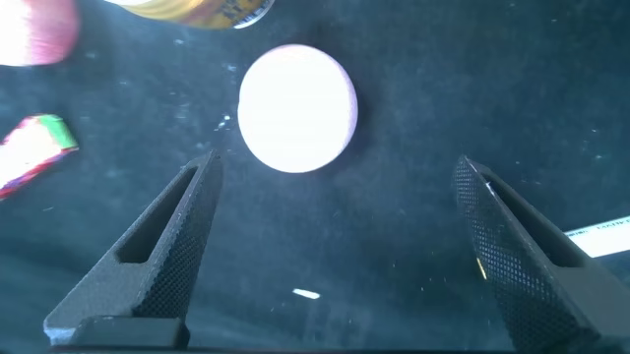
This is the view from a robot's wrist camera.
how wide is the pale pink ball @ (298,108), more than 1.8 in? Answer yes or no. yes
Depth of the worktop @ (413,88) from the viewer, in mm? 186 mm
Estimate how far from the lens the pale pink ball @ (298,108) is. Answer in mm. 162 mm
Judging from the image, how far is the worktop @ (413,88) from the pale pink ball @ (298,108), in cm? 7.2 cm
